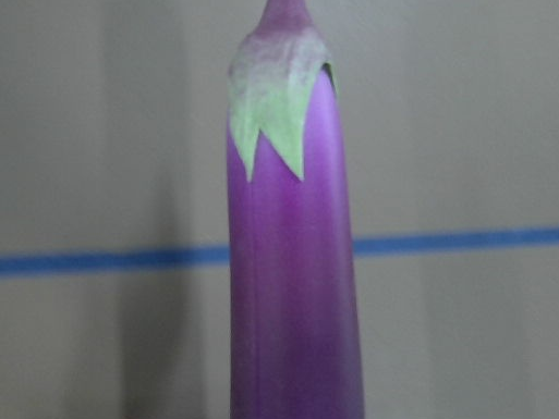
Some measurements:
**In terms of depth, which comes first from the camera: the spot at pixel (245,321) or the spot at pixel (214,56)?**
The spot at pixel (245,321).

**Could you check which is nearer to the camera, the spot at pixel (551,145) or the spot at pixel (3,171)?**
The spot at pixel (3,171).

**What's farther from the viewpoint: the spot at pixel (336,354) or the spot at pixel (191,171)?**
The spot at pixel (191,171).

